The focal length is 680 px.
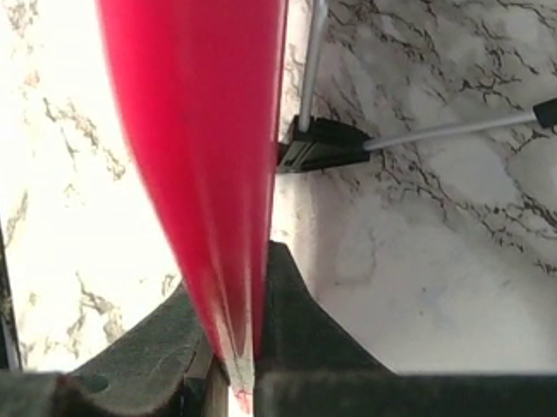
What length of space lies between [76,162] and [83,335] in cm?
11.9

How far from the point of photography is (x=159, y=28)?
75 mm

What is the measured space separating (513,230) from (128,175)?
0.778ft

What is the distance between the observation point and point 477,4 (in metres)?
0.308

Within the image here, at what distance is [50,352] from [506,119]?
0.293 meters

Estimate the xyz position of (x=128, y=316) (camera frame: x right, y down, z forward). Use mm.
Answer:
(-84, 60, 380)

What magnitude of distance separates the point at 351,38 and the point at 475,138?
92 millimetres

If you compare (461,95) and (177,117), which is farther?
(461,95)

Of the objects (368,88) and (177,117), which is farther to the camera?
(368,88)

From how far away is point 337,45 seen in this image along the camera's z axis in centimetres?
34.8

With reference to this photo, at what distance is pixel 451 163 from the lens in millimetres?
294

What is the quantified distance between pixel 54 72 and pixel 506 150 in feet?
1.142

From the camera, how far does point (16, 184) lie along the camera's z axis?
48.2 centimetres

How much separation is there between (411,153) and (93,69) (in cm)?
26.2

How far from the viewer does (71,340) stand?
0.402 metres

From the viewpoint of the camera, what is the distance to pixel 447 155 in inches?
11.64

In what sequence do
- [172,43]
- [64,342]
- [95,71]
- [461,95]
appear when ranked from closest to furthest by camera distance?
1. [172,43]
2. [461,95]
3. [64,342]
4. [95,71]

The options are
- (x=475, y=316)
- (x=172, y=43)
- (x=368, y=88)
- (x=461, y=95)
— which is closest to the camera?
(x=172, y=43)

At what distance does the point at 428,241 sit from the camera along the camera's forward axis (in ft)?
0.950

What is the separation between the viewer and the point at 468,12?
30.8cm

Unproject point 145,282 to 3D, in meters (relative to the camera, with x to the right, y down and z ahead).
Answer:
(-0.074, 0.041, 0.380)

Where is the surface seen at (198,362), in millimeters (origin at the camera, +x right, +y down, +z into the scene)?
(-10, 20, 88)
